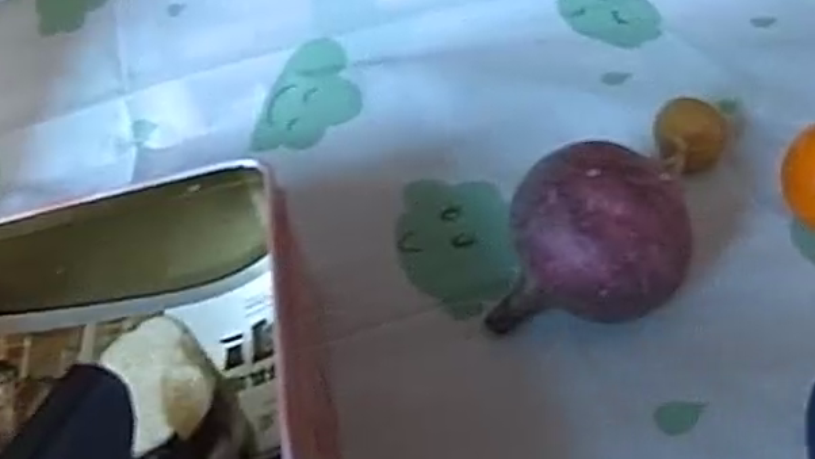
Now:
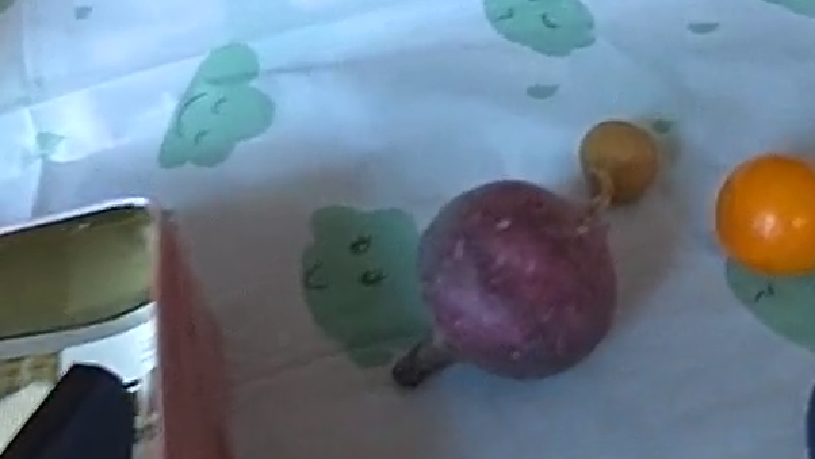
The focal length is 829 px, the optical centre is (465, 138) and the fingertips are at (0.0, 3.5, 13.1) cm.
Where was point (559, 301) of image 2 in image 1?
[644, 242]
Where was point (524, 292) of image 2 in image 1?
[612, 233]
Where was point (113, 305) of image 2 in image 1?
[214, 269]
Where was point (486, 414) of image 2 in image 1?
[574, 356]
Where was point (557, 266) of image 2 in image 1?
[641, 210]
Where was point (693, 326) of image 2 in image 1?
[763, 280]
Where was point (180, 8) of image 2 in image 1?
[269, 6]
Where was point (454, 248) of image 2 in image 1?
[547, 195]
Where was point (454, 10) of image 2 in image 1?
[529, 7]
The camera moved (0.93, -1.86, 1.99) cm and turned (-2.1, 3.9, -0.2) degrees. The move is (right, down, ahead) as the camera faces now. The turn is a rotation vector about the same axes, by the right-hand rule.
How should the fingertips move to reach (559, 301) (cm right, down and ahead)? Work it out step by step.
Same point in image 1: (644, 242)
Lens distortion: small
Without the rotation = (644, 242) rotated by (2.1, -3.9, 0.2) degrees = (585, 211)
Shift in y = 211 − 301 = -90 px
Pixels from centre = 211 − 138 = 73 px
Depth = (focal length × move down − pixels from centre × move ahead) ÷ shift = (829 × (-1.86) − 73 × 1.99) ÷ (-90) = (-1541.94 − 145.27) ÷ (-90) = -1687.21 ÷ (-90) = 18.7 cm
Right of the camera = (x − centre x) × depth ÷ focal length = (559 − 465) × 18.7 ÷ 829 = 2.1 cm
Down from the camera = (y − centre y) × depth ÷ focal length = (301 − 138) × 18.7 ÷ 829 = 3.7 cm
Offset = (right, down, depth) − fingertips = (2.1, 3.7, 18.7) − (0.0, 3.5, 13.1) = (2.1, 0.2, 5.6) cm
Is that point where the fingertips would close? no
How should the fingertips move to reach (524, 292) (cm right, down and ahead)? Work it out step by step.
Same point in image 1: (612, 233)
Lens distortion: small
Without the rotation = (612, 233) rotated by (2.1, -3.9, 0.2) degrees = (554, 202)
Shift in y = 202 − 292 = -90 px
Pixels from centre = 202 − 138 = 64 px
Depth = (focal length × move down − pixels from centre × move ahead) ÷ shift = (829 × (-1.86) − 64 × 1.99) ÷ (-90) = (-1541.94 − 127.36) ÷ (-90) = -1669.3 ÷ (-90) = 18.5 cm
Right of the camera = (x − centre x) × depth ÷ focal length = (524 − 465) × 18.5 ÷ 829 = 1.3 cm
Down from the camera = (y − centre y) × depth ÷ focal length = (292 − 138) × 18.5 ÷ 829 = 3.4 cm
Offset = (right, down, depth) − fingertips = (1.3, 3.4, 18.5) − (0.0, 3.5, 13.1) = (1.3, -0.1, 5.4) cm
Is that point where the fingertips would close? no
